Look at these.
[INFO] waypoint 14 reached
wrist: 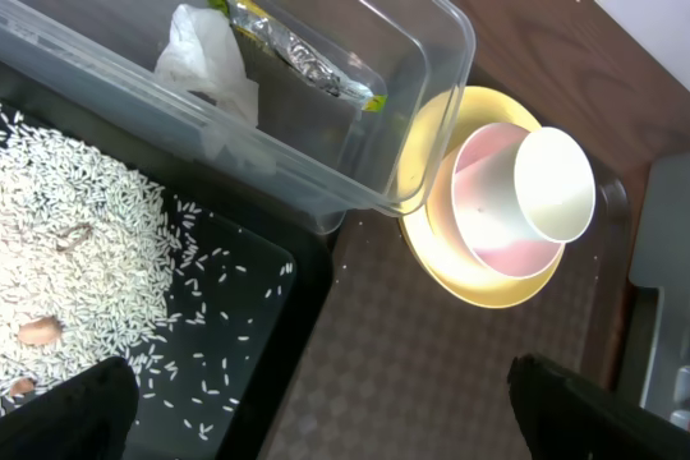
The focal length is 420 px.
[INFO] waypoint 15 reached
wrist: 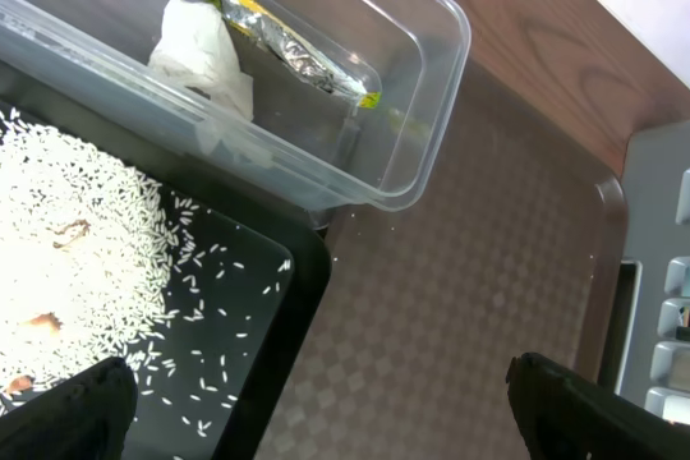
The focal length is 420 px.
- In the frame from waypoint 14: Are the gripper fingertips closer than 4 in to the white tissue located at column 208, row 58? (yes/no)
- no
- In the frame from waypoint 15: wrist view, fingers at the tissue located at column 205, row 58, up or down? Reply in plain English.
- Move up in the image.
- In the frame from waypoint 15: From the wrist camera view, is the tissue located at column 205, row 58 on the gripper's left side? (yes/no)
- yes
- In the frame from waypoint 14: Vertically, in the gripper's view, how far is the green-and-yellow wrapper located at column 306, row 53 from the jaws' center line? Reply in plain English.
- 2.3 in up in the wrist view.
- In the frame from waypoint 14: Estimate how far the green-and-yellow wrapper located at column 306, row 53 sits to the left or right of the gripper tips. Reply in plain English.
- Probably 0.3 in to the left.
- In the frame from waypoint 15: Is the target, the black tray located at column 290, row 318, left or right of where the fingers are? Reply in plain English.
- From what I can see, left.
